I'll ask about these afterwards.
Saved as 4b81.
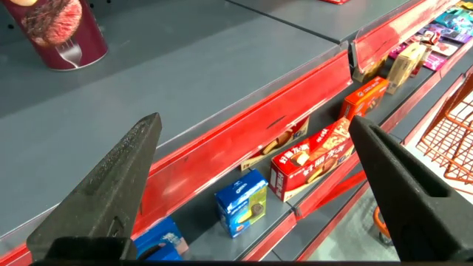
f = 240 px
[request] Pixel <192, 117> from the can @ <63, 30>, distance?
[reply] 156 mm
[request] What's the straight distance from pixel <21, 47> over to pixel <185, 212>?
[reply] 444 mm
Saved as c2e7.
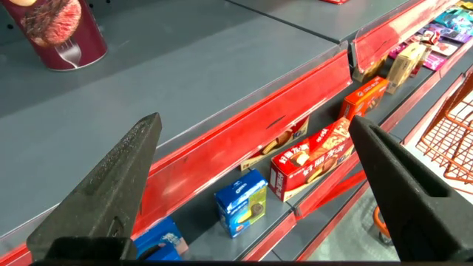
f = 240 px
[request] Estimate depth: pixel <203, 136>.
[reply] 190 mm
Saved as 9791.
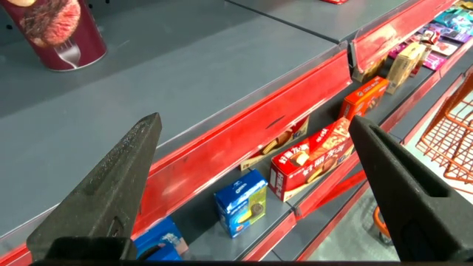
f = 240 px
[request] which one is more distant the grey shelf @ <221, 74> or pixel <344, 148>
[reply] pixel <344, 148>
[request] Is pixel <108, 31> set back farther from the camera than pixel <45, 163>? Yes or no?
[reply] yes
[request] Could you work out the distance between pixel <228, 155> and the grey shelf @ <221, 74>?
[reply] 85 mm
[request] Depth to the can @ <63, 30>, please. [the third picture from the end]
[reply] 229 mm
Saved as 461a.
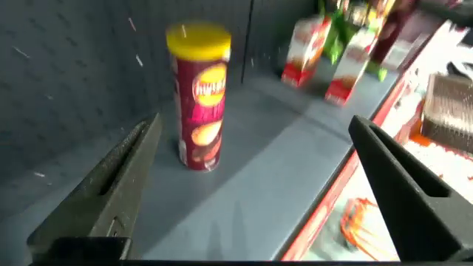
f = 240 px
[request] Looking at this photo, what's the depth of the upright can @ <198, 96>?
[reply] 249 mm
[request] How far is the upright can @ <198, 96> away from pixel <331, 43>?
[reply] 582 mm
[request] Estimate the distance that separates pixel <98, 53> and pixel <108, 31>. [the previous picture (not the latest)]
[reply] 61 mm
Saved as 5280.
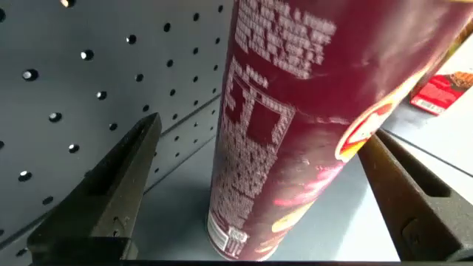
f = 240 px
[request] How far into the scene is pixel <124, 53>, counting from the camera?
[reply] 134 mm
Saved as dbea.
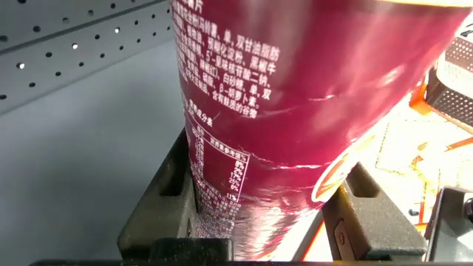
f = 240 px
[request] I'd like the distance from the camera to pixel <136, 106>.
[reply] 220 mm
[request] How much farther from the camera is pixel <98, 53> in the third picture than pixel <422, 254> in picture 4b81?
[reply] 187 mm
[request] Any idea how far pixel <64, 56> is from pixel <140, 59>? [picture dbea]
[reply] 64 mm
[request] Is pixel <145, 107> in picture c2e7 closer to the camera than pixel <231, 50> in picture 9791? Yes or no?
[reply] yes
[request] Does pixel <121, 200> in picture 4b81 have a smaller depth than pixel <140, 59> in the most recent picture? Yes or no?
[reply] yes
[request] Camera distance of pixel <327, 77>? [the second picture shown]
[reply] 255 mm
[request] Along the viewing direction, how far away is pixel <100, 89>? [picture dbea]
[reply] 218 mm
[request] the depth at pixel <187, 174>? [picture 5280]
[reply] 222 mm
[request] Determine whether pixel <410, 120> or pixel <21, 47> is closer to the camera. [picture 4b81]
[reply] pixel <21, 47>
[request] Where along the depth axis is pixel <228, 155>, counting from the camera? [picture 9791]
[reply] 202 mm
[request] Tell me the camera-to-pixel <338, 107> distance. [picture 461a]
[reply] 523 mm
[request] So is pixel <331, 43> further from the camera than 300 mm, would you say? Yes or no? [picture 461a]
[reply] yes
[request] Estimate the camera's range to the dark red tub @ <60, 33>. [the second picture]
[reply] 228 mm
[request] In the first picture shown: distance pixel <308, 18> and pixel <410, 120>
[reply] 1153 mm
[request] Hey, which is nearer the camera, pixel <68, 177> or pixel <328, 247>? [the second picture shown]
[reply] pixel <68, 177>
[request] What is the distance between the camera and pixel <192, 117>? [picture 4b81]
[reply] 198 mm
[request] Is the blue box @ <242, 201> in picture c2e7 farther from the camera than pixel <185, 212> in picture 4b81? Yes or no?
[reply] no
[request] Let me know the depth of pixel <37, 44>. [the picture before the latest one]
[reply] 99 mm
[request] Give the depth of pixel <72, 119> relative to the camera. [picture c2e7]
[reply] 206 mm
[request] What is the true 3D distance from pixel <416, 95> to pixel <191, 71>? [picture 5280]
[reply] 340 mm
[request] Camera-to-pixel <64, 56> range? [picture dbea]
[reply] 215 mm
